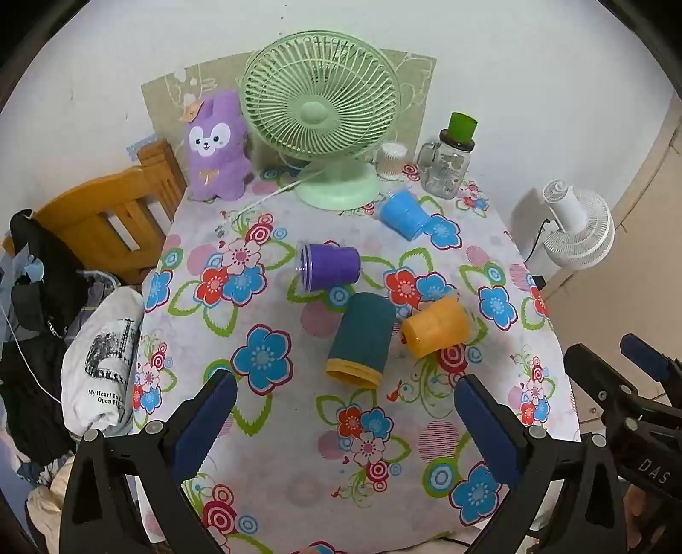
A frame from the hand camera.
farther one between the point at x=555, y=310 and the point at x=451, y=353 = point at x=555, y=310
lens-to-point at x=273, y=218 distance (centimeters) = 47
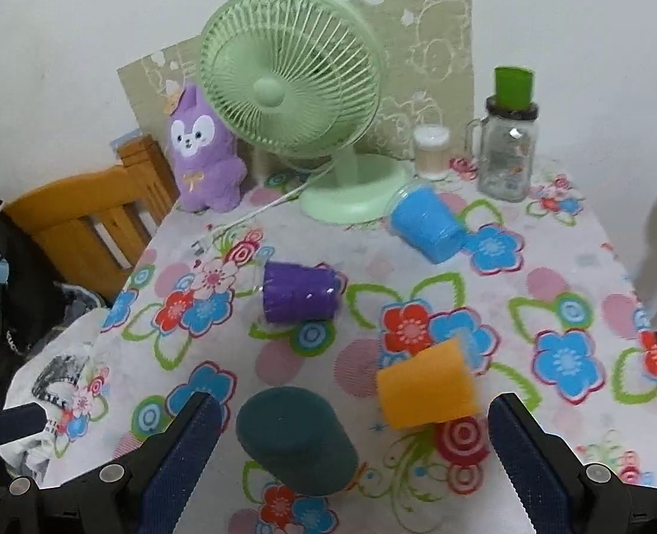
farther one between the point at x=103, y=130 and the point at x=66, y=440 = point at x=103, y=130
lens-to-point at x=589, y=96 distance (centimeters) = 45
